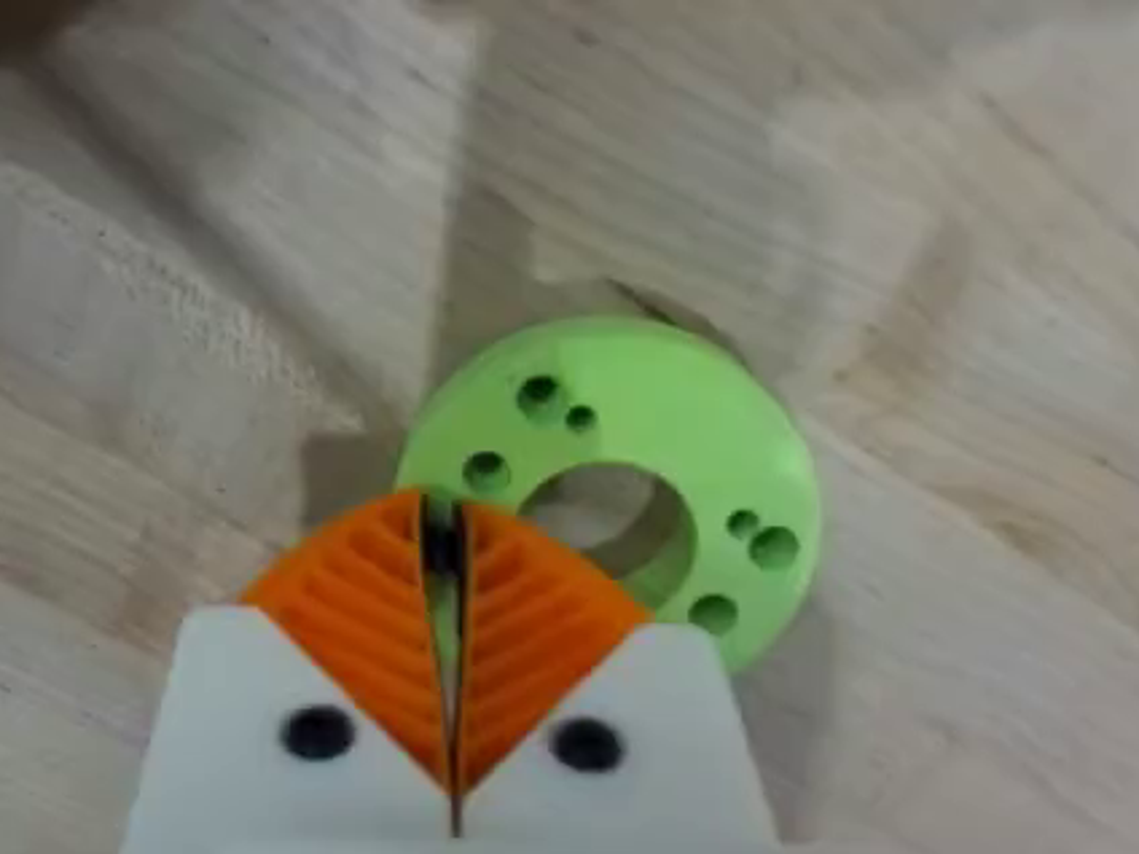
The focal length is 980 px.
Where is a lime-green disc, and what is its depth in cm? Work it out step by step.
Position in the image: (613, 390)
Endpoints: (469, 365), (819, 560)
Apparent size = sqrt((819 - 469)**2 + (560 - 365)**2) = 401 px
True size ~ 8.2 cm
Distance from the camera = focal length * true size / apparent size = 980 * 8.2 / 401 = 20.0 cm
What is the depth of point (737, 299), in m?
0.201
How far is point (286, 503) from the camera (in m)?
0.223
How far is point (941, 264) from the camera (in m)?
0.197
